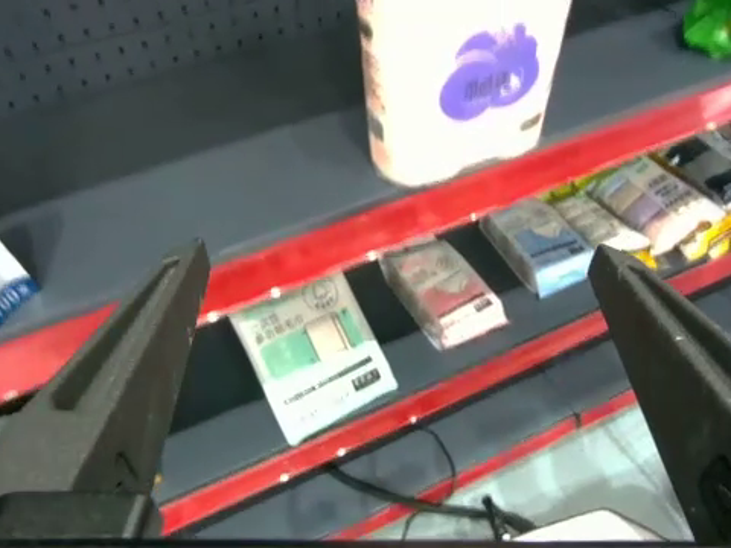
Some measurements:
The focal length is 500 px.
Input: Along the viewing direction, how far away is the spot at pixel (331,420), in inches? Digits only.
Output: 26.8
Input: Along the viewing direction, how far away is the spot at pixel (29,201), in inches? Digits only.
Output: 17.4
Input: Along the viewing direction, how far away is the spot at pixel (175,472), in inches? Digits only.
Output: 26.0
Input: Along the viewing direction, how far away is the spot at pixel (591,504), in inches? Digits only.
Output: 41.4
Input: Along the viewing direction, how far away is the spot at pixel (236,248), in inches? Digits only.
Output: 15.2
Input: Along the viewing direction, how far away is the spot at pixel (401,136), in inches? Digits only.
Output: 15.2
